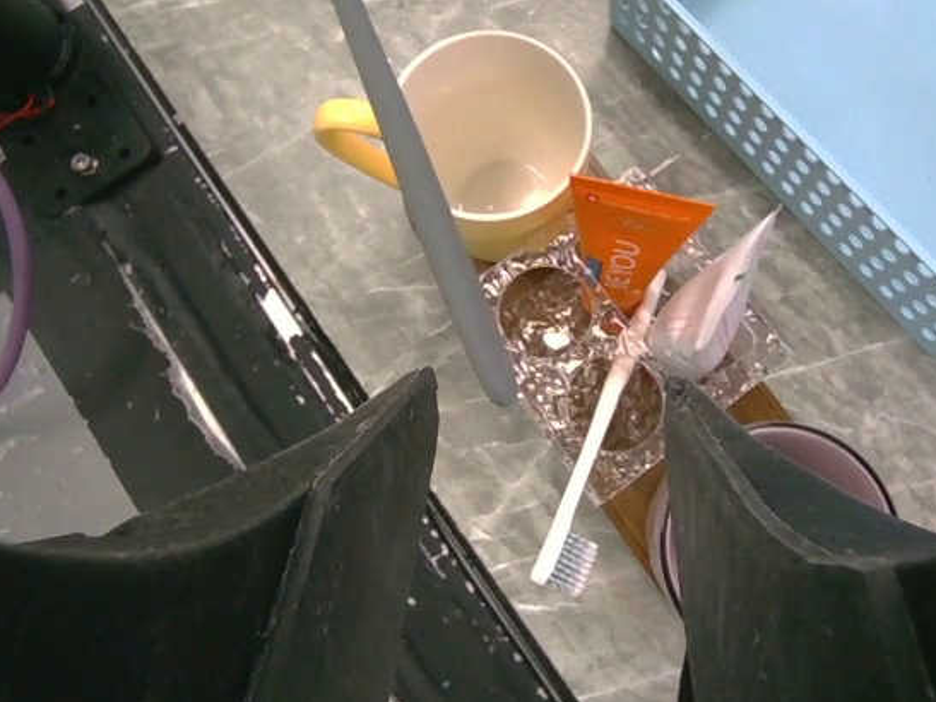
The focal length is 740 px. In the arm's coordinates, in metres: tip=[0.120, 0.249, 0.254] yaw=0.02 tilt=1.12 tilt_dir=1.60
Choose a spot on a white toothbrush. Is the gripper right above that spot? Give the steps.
White toothbrush: at (598, 437)
Going straight down, the gripper lands at: (570, 436)
Offset right in the picture ≈ 0.010 m
Offset up in the picture ≈ 0.000 m
Picture right, in the arm's axes = (cos(yaw), sin(yaw)) = (cos(0.02), sin(0.02)) = (1.000, 0.020)
Picture up, in the arm's axes = (-sin(yaw), cos(yaw)) = (-0.020, 1.000)
Move = offset right × picture right + offset up × picture up = 0.010 × (1.000, 0.020) + 0.000 × (-0.020, 1.000) = (0.010, 0.000) m
New position = tip + move = (0.120, 0.249) + (0.010, 0.000) = (0.130, 0.249) m
Distance to move = √(0.010² + 0.000²) = 0.010 m
Lined up (within 0.02 m)? 0.010 < 0.02, so yes
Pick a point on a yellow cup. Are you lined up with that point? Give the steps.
Yellow cup: at (495, 137)
Going straight down, the gripper lands at: (570, 436)
Offset right in the picture ≈ -0.039 m
Offset up in the picture ≈ 0.147 m
Picture right, in the arm's axes = (cos(yaw), sin(yaw)) = (cos(0.02), sin(0.02)) = (1.000, 0.020)
Picture up, in the arm's axes = (-sin(yaw), cos(yaw)) = (-0.020, 1.000)
Move = offset right × picture right + offset up × picture up = -0.039 × (1.000, 0.020) + 0.147 × (-0.020, 1.000) = (-0.042, 0.146) m
New position = tip + move = (0.120, 0.249) + (-0.042, 0.146) = (0.078, 0.395) m
Distance to move = √((-0.042)² + 0.146²) = 0.152 m
Lined up (within 0.02 m)? 0.152 ≥ 0.02, so no
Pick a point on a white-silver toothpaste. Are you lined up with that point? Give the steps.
White-silver toothpaste: at (709, 309)
Going straight down, the gripper lands at: (570, 436)
Offset right in the picture ≈ 0.044 m
Offset up in the picture ≈ 0.033 m
Picture right, in the arm's axes = (cos(yaw), sin(yaw)) = (cos(0.02), sin(0.02)) = (1.000, 0.020)
Picture up, in the arm's axes = (-sin(yaw), cos(yaw)) = (-0.020, 1.000)
Move = offset right × picture right + offset up × picture up = 0.044 × (1.000, 0.020) + 0.033 × (-0.020, 1.000) = (0.043, 0.034) m
New position = tip + move = (0.120, 0.249) + (0.043, 0.034) = (0.163, 0.283) m
Distance to move = √(0.043² + 0.034²) = 0.055 m
Lined up (within 0.02 m)? 0.055 ≥ 0.02, so no
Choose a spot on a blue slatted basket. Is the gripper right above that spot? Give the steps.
Blue slatted basket: at (931, 76)
Going straight down, the gripper lands at: (570, 436)
Offset right in the picture ≈ 0.208 m
Offset up in the picture ≈ 0.216 m
Picture right, in the arm's axes = (cos(yaw), sin(yaw)) = (cos(0.02), sin(0.02)) = (1.000, 0.020)
Picture up, in the arm's axes = (-sin(yaw), cos(yaw)) = (-0.020, 1.000)
Move = offset right × picture right + offset up × picture up = 0.208 × (1.000, 0.020) + 0.216 × (-0.020, 1.000) = (0.204, 0.220) m
New position = tip + move = (0.120, 0.249) + (0.204, 0.220) = (0.324, 0.469) m
Distance to move = √(0.204² + 0.220²) = 0.300 m
Lined up (within 0.02 m)? 0.300 ≥ 0.02, so no
